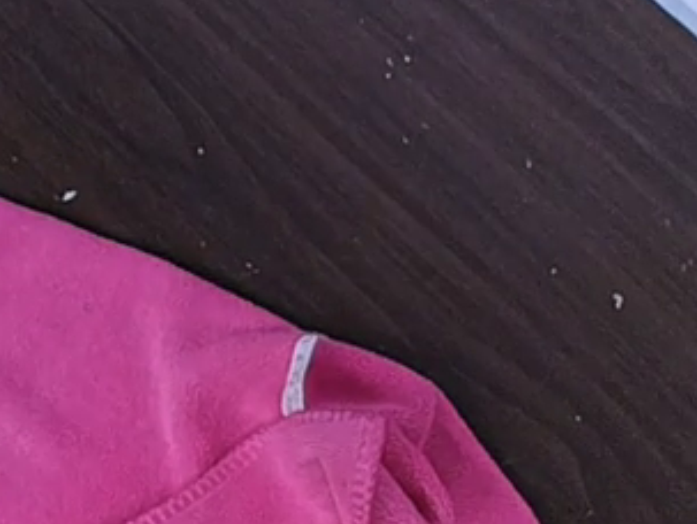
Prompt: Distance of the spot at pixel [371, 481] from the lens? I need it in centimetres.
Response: 25.2 cm

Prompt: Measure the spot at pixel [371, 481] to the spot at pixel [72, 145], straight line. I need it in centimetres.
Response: 16.7 cm

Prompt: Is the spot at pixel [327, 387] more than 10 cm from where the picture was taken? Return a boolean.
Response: True

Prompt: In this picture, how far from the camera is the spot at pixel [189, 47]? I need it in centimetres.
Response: 31.0 cm

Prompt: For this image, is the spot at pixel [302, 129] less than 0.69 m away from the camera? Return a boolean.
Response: True

